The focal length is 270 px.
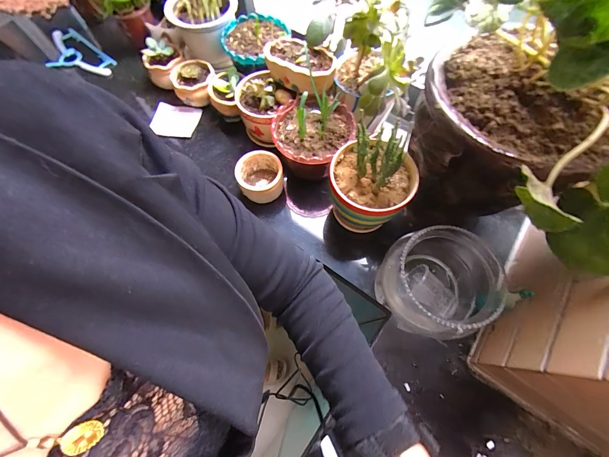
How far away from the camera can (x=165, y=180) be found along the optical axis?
169 mm

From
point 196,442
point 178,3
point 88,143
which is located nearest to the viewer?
point 88,143

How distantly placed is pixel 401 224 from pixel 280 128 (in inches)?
11.92

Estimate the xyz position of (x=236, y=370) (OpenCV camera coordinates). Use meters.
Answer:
(-0.053, 0.111, 0.210)

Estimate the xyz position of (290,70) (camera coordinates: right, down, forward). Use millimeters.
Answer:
(-25, -285, 485)

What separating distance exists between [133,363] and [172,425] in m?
0.066

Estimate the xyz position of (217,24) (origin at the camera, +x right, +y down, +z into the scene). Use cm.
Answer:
(-18.8, -44.0, 58.0)

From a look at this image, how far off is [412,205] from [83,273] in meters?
0.511

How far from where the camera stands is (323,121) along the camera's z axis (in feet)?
1.609

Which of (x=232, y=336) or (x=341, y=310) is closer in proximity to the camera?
(x=232, y=336)

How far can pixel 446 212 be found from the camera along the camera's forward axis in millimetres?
459

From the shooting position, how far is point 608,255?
269 millimetres

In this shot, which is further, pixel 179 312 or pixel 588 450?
pixel 588 450

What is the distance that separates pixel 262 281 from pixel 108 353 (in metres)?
0.133

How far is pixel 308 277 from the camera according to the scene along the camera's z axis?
11.99 inches

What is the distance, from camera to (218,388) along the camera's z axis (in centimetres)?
19.3

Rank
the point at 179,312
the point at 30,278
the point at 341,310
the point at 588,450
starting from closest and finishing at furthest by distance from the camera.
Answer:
the point at 30,278, the point at 179,312, the point at 341,310, the point at 588,450

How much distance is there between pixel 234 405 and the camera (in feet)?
0.673

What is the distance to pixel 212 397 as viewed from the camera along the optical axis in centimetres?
18.8

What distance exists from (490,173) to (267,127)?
1.250ft

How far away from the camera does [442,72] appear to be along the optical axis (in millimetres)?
347

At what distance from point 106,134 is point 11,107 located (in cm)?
3.8

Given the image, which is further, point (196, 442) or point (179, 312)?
point (196, 442)
